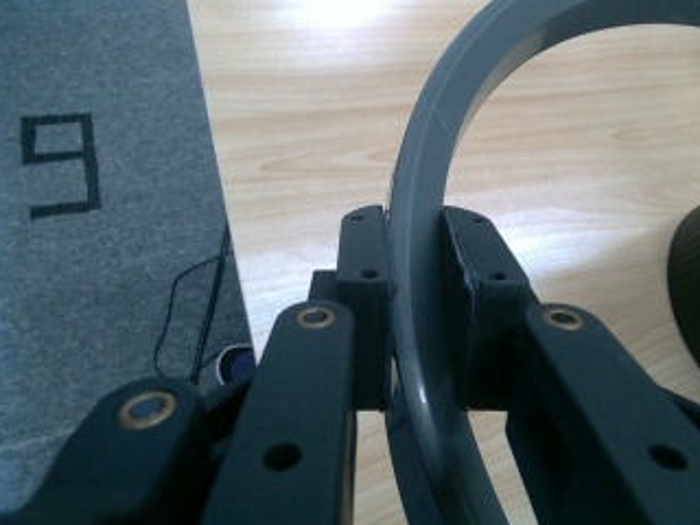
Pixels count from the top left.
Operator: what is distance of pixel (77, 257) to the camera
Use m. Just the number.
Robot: 0.906
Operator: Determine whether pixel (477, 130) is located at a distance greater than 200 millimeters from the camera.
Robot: yep
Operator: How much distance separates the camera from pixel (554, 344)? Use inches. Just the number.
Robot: 2.7
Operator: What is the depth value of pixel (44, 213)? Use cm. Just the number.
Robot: 92.0
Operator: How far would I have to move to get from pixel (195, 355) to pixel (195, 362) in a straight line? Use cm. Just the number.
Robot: 1.2
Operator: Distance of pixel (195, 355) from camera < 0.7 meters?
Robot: nope
